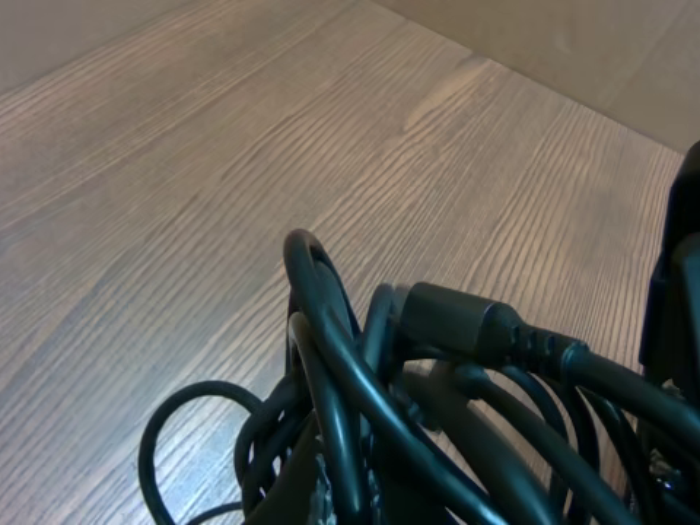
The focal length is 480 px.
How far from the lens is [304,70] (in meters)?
0.643

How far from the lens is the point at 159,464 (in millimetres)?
351

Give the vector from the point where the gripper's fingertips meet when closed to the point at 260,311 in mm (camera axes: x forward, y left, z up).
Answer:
(338, 83, -10)

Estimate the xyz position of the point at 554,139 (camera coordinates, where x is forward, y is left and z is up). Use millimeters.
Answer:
(651, -286, 172)

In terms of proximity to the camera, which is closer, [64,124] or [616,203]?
[64,124]

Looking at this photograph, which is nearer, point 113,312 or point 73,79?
point 113,312

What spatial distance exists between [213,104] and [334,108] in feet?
0.490

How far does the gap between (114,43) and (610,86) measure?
0.686 metres

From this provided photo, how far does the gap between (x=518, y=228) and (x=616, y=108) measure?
0.316m

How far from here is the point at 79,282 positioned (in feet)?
1.383

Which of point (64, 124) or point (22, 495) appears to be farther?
point (64, 124)

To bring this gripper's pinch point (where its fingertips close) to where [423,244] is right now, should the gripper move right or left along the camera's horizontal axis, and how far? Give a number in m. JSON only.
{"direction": "right", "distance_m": 0.078}

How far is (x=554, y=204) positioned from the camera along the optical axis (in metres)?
0.576

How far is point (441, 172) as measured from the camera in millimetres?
575

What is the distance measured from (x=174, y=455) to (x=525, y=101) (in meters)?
0.641

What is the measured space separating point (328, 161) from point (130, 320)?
0.276 meters

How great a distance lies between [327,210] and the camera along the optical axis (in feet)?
1.679

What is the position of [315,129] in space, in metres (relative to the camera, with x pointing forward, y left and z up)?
(0.583, 0.041, 0.163)

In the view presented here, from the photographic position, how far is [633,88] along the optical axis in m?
0.662

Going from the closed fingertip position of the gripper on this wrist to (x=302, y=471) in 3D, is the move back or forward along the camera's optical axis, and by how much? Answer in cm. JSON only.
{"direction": "back", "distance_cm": 2.8}

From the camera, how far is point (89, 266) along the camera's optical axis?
17.02 inches

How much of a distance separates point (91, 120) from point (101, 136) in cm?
2.9

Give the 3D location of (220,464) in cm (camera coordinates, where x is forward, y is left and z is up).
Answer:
(35.7, 9.7, -15.2)

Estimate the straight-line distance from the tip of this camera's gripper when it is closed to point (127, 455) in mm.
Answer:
323

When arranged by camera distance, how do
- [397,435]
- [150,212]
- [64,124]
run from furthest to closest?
[64,124]
[150,212]
[397,435]

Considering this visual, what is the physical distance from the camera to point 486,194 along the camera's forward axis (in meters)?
0.567

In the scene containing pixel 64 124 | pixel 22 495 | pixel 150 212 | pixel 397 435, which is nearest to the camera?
pixel 397 435
